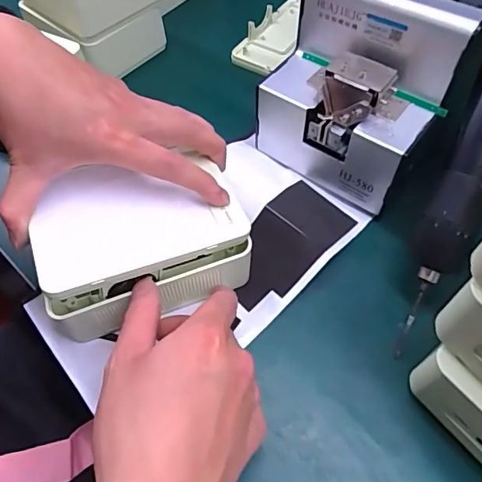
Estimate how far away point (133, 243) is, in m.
0.279
